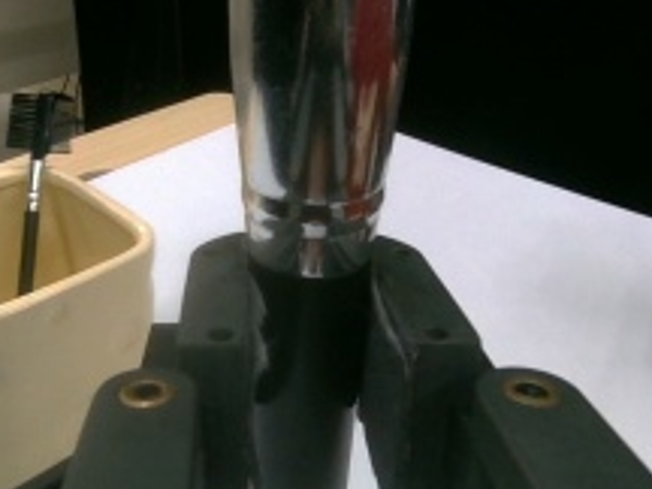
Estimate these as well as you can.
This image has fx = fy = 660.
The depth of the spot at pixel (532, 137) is 102.0 cm.
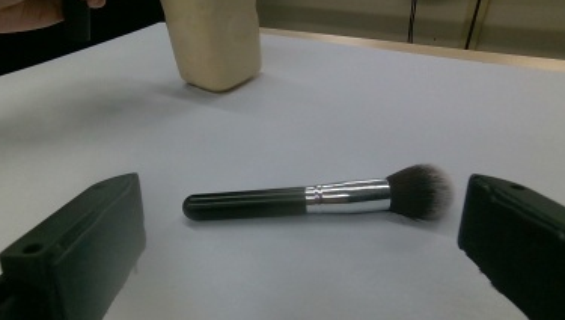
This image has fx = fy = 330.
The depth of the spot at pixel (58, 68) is 48.2 cm.
